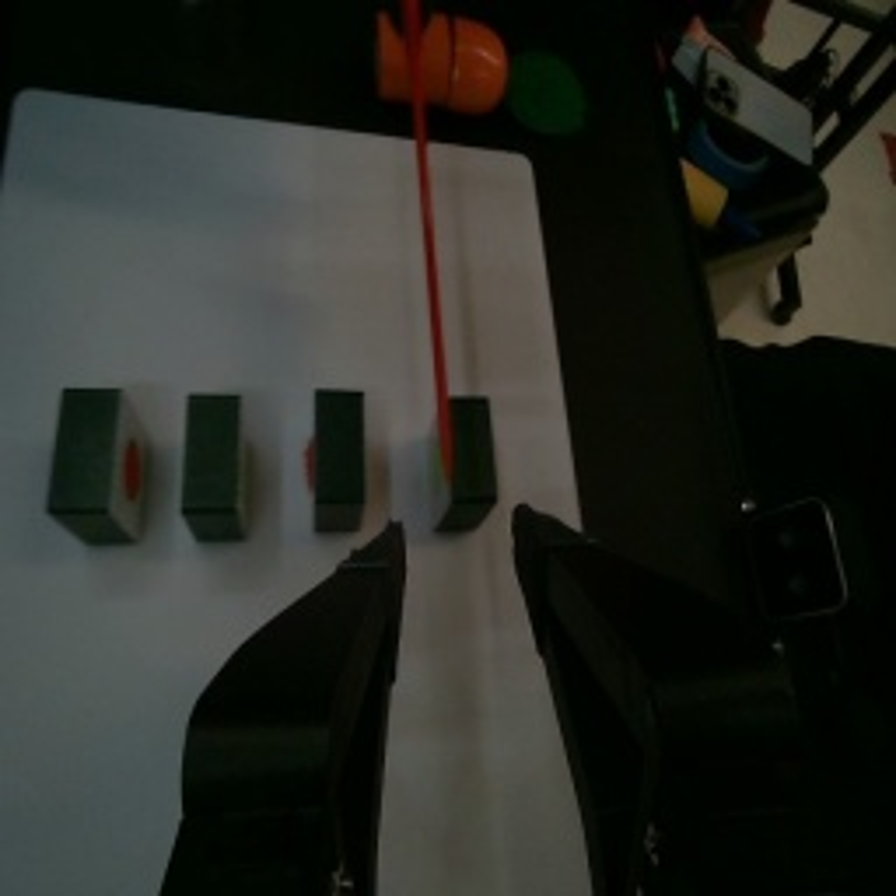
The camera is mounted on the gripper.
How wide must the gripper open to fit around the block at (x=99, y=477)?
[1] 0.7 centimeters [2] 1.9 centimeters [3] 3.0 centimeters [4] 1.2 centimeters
3
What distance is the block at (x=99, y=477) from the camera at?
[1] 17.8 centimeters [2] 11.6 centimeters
1
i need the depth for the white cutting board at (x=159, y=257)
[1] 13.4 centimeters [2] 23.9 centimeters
2
